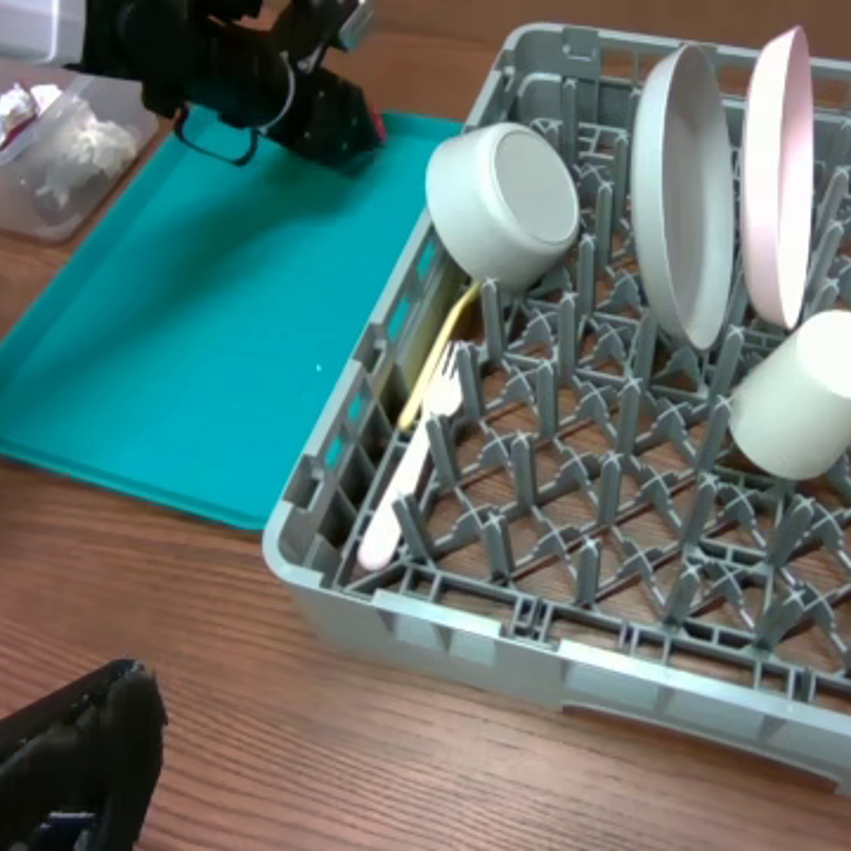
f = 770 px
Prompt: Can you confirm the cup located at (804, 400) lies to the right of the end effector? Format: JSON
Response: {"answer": true}

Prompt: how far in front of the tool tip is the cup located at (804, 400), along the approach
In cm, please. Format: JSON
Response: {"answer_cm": 30.9}

